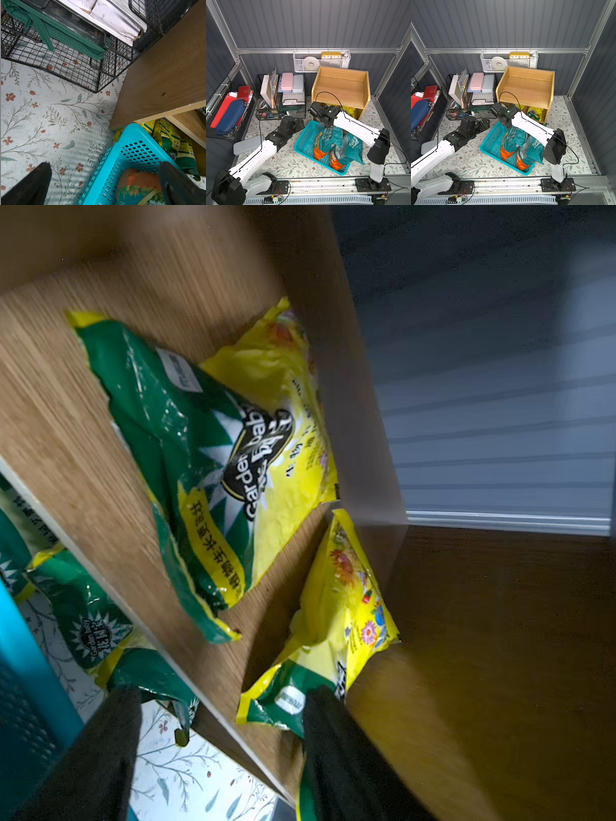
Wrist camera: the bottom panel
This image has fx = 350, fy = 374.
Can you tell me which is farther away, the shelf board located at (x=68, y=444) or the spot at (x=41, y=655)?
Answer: The spot at (x=41, y=655)
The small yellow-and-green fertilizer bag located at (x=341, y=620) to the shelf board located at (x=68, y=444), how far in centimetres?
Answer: Around 15.7 centimetres
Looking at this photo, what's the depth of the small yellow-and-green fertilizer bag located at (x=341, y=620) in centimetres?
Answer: Around 19.9 centimetres
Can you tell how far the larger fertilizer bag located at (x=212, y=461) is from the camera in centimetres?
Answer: Around 13.4 centimetres
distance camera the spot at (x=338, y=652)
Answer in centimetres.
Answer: Around 19.3 centimetres
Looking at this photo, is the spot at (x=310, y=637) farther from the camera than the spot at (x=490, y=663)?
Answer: No
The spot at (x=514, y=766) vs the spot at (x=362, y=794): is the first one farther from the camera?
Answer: Yes
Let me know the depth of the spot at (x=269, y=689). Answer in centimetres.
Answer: Around 18.2 centimetres
